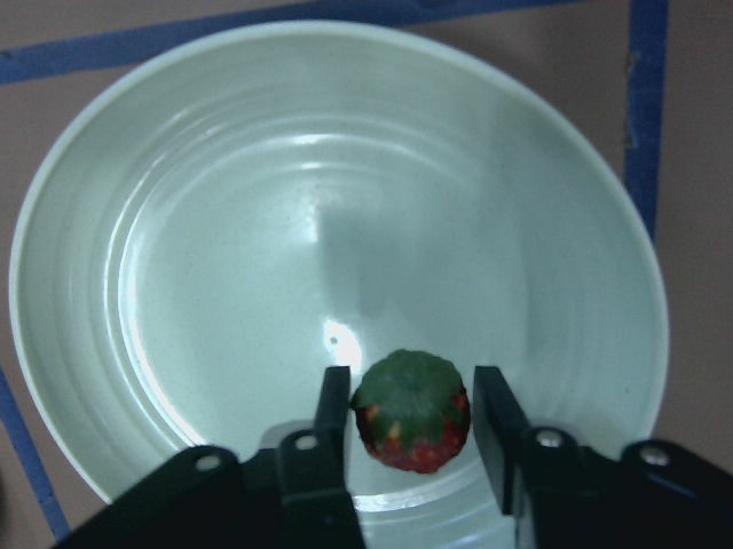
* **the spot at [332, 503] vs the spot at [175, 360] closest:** The spot at [332, 503]
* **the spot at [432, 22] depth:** 147mm
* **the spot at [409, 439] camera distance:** 136mm
